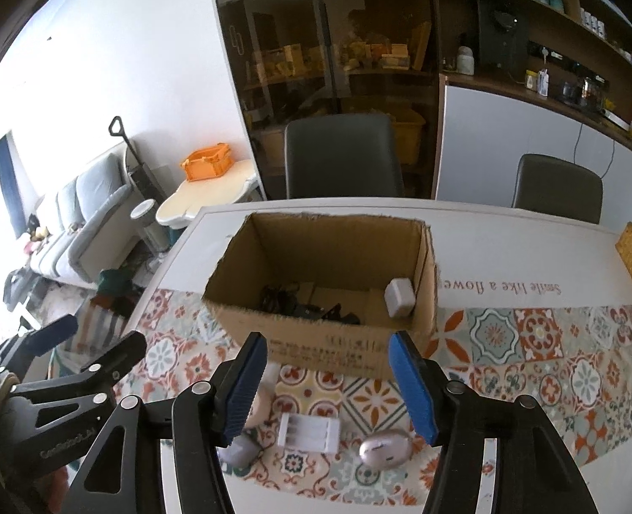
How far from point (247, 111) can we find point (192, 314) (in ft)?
3.19

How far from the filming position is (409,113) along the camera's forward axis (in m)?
1.00

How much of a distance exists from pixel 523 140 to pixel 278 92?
1050 mm

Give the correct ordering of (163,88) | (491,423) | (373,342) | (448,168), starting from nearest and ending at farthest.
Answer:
(491,423)
(373,342)
(448,168)
(163,88)

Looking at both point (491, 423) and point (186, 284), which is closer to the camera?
point (491, 423)

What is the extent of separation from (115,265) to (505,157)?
8.062 feet

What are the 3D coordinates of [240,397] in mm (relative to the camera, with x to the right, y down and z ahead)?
(-27, 49, 80)

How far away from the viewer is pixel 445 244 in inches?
18.17

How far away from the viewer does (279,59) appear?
0.89 meters

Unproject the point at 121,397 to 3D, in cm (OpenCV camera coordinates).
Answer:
(-36.2, 24.6, 32.3)

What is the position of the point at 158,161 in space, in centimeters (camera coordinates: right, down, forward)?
(-122.5, -75.0, 165.6)

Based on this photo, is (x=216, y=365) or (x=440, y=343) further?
(x=216, y=365)

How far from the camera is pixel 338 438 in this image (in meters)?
0.25

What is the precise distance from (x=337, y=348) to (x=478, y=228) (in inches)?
16.87

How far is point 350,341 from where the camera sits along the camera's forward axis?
0.23 metres

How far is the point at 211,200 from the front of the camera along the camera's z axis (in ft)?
4.10

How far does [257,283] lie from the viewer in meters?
0.38

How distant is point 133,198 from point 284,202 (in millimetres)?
1730

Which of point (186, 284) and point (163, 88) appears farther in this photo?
point (163, 88)

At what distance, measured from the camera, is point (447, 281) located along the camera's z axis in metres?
0.40

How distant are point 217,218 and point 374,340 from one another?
0.56 m

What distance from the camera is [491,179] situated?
87.2cm

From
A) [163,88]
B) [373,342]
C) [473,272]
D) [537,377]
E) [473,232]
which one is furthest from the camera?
[163,88]
